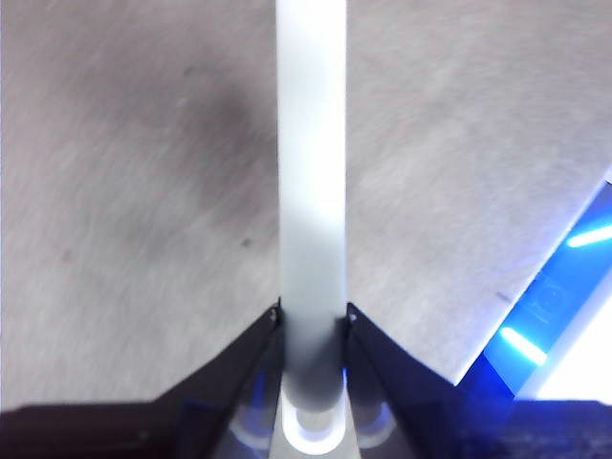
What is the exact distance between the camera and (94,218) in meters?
0.291

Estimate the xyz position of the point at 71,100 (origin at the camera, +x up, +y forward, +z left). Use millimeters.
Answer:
(89, 300, 166)

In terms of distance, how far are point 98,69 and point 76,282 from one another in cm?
14.6

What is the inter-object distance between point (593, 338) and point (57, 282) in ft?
1.108

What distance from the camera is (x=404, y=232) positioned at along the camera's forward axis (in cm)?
26.4

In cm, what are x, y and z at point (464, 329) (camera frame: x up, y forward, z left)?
(-5.8, 25.6, -8.8)

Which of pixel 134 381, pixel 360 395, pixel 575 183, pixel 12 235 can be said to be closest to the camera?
pixel 360 395

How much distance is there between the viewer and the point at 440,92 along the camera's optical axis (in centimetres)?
26.6

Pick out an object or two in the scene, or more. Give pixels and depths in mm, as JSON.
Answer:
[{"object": "cup brush", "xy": [311, 173], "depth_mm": 108}]

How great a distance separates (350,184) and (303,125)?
0.539ft

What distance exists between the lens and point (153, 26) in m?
0.295

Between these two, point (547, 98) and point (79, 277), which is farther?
point (79, 277)

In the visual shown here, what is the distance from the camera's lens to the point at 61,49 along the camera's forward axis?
0.304 m

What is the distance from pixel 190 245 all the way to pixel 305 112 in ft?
0.637

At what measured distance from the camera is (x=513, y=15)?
26.4cm

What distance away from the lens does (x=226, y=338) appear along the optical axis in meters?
0.273

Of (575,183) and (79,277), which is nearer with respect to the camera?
(575,183)

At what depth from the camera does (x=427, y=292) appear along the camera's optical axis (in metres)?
0.260
